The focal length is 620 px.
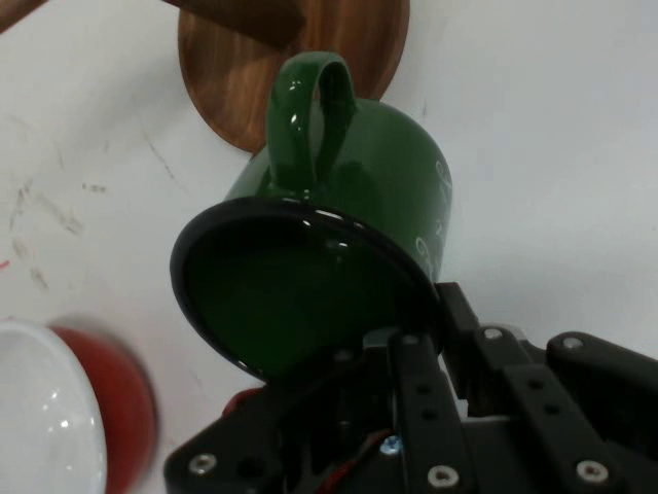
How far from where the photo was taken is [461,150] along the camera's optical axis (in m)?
0.31

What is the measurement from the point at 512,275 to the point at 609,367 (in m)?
0.16

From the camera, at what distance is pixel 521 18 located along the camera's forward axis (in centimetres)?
29.2

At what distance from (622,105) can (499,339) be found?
172mm

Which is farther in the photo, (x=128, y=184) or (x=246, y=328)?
(x=128, y=184)

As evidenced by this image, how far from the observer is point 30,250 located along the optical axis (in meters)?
0.47

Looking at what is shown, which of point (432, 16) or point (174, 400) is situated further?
point (174, 400)

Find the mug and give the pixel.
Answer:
(339, 237)

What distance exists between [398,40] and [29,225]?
0.32m

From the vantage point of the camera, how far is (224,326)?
0.22 meters

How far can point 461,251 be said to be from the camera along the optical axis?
30.9 centimetres

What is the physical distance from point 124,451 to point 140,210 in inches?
6.00

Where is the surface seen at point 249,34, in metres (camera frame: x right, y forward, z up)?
(-0.040, 0.314, 0.107)

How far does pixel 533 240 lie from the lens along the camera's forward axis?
29.2 cm

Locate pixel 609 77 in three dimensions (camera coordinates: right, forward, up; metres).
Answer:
(0.122, 0.275, 0.074)

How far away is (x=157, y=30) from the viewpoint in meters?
0.40

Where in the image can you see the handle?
(312, 117)

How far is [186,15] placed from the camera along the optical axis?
0.37 meters

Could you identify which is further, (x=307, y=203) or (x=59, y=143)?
(x=59, y=143)
